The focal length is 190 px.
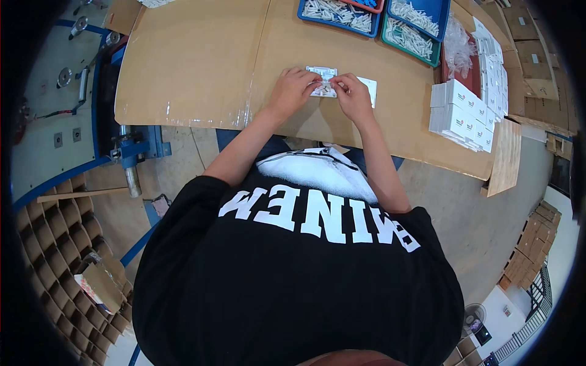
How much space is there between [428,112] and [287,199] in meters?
0.594

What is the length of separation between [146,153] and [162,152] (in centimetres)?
15.5

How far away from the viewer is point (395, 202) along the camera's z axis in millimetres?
377

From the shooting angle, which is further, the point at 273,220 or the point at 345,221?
the point at 345,221

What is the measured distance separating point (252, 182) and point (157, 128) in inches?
50.31

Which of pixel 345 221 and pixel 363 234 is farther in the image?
pixel 345 221

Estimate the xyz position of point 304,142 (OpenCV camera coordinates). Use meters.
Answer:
(0.042, -0.234, 1.239)

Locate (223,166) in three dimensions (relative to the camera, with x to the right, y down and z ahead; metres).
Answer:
(-0.151, -0.022, 0.359)

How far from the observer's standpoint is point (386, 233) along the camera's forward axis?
230mm

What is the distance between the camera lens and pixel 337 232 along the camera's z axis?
22.9 centimetres

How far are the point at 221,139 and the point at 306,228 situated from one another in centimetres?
45.8

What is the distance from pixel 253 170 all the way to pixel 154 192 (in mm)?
1422

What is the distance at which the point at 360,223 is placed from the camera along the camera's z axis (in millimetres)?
243

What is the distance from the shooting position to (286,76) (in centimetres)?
38.6

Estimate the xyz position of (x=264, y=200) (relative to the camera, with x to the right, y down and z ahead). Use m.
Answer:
(-0.046, 0.033, 0.259)

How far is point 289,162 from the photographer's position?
34.3 cm

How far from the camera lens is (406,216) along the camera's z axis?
35.4cm

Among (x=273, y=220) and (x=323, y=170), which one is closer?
(x=273, y=220)

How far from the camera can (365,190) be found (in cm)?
32.9

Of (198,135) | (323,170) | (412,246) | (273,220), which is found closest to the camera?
(273,220)

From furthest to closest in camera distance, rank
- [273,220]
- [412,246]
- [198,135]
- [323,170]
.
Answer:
[198,135] > [323,170] > [412,246] > [273,220]

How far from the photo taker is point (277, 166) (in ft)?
1.120

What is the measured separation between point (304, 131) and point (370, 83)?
0.246 meters
